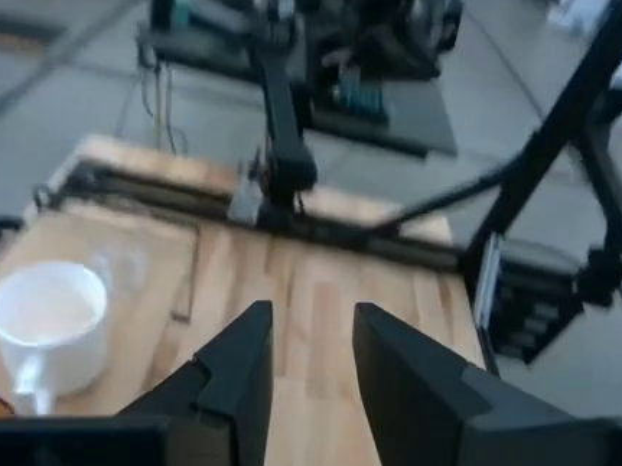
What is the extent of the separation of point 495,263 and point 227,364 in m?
0.853

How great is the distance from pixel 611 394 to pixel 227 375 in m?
2.168

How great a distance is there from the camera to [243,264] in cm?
78.1

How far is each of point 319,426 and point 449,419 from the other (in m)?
0.576

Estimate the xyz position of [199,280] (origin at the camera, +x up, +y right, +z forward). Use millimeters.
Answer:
(-75, -177, 727)

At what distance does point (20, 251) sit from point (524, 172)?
0.743m

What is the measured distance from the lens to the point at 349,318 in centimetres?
75.2

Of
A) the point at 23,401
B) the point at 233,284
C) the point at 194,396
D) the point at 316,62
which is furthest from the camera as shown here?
the point at 233,284

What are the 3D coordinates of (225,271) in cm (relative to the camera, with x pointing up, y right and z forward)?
(-6.4, -14.1, 75.6)

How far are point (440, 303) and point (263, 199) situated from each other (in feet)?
1.208

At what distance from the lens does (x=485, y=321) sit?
0.812m

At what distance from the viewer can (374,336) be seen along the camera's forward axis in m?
0.090

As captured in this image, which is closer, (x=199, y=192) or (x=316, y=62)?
(x=316, y=62)

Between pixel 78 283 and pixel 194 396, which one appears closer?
pixel 194 396

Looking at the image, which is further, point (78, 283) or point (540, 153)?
point (540, 153)

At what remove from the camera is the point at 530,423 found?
58 mm

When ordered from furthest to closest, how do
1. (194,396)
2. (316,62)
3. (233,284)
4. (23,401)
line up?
(233,284) > (316,62) > (23,401) > (194,396)

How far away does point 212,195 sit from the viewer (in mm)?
879

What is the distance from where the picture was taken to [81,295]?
1.417ft

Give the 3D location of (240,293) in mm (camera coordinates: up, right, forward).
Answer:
(-95, -113, 728)

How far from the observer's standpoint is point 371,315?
0.097 m

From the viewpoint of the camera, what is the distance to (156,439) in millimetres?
33

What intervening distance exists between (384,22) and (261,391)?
0.517 m
